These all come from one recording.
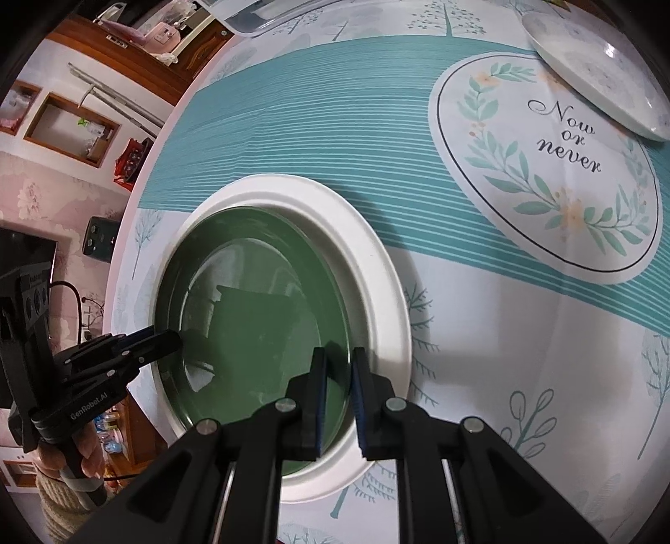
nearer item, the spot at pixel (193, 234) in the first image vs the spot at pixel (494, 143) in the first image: spot at pixel (494, 143) in the first image
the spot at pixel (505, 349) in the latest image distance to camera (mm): 105
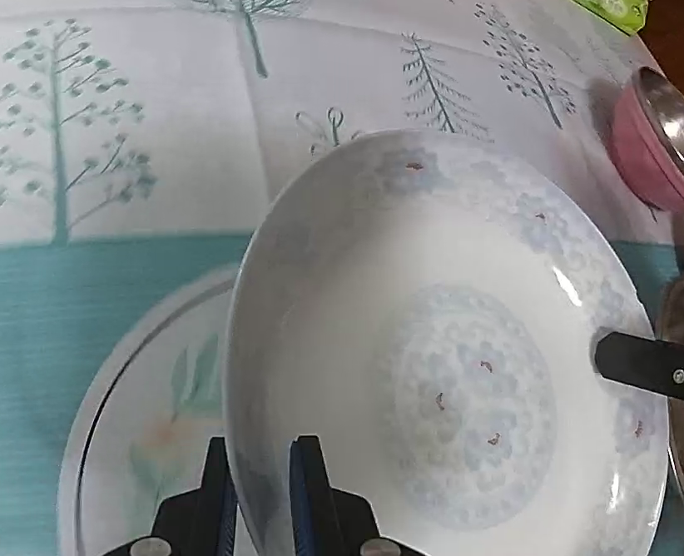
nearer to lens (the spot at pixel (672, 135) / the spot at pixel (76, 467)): spot at pixel (76, 467)
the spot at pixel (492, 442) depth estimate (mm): 168
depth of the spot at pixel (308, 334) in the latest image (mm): 146
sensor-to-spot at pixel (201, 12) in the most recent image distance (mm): 246
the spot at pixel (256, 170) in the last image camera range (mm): 219
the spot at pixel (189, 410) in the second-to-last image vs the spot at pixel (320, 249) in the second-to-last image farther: spot at pixel (189, 410) in the second-to-last image
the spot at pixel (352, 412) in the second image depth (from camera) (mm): 147
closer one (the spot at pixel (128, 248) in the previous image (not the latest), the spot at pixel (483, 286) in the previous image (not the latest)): spot at pixel (483, 286) in the previous image (not the latest)
